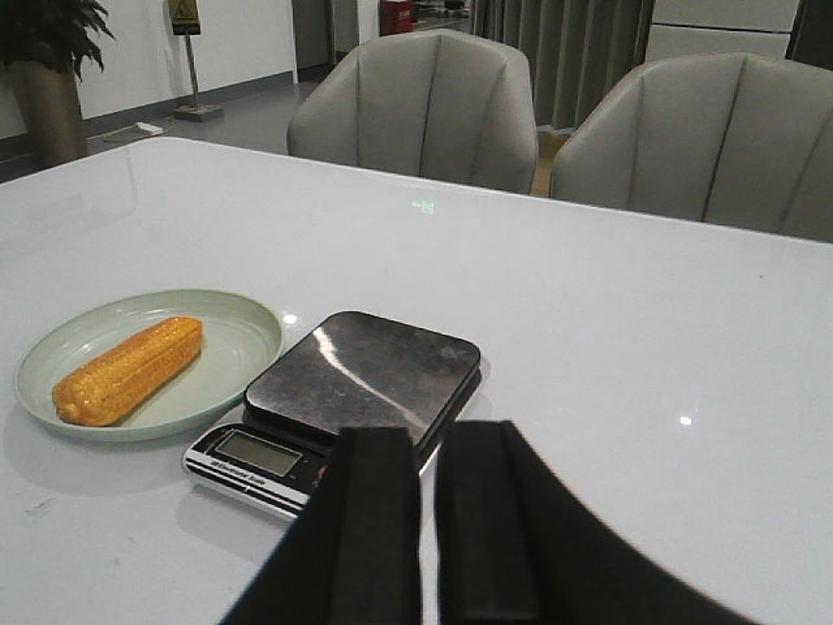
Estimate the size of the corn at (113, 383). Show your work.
True size ≈ 12.5 cm
Edges: (61, 417), (202, 328)
Size in the image = sqrt((202 - 61)^2 + (417 - 328)^2) = 167 px
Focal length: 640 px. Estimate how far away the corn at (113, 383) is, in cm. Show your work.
Depth = focal length * true size / size in the image = 640 * 12.5 / 167 = 47.9 cm
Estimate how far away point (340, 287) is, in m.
0.662
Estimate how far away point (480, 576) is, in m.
0.082
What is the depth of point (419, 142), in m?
1.272
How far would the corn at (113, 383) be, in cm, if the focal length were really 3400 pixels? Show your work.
Depth = focal length * true size / size in the image = 3400 * 12.5 / 167 = 254.5 cm
